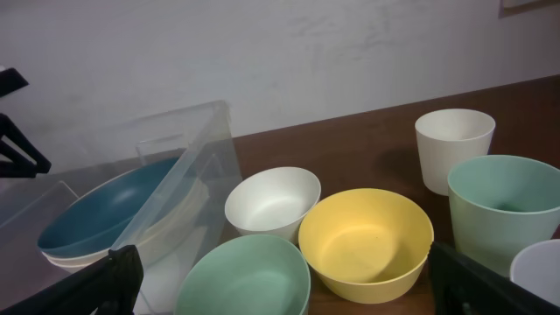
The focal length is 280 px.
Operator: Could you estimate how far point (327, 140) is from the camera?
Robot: 21 in
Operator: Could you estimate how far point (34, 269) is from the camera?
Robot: 15 in
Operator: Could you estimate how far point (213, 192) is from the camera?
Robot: 15 in
